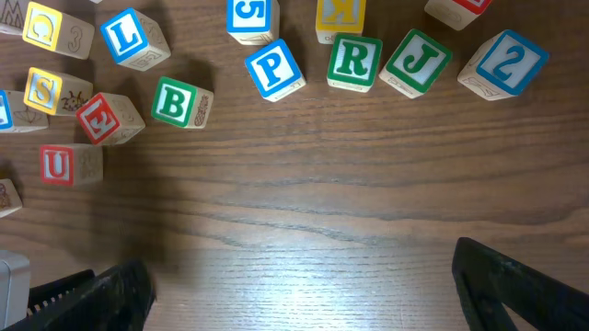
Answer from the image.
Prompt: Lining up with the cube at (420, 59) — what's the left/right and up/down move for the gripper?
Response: 7.8 centimeters to the right, 5.4 centimeters up

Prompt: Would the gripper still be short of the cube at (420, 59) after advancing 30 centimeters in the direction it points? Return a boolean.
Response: false

